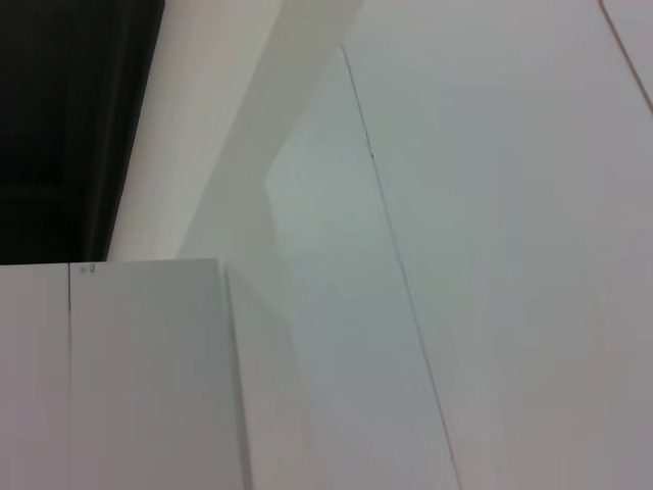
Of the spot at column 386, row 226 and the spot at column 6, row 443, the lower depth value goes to the spot at column 386, row 226.
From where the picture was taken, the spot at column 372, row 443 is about 78.6 centimeters away.
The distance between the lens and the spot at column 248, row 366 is 120.8 centimeters.
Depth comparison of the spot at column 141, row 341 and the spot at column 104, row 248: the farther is the spot at column 104, row 248.
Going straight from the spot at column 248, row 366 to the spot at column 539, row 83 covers 84.8 centimeters.
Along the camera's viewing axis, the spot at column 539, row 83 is 52.6 centimeters out.
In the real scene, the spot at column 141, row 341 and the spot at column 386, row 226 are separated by 74.7 centimeters, point to point.
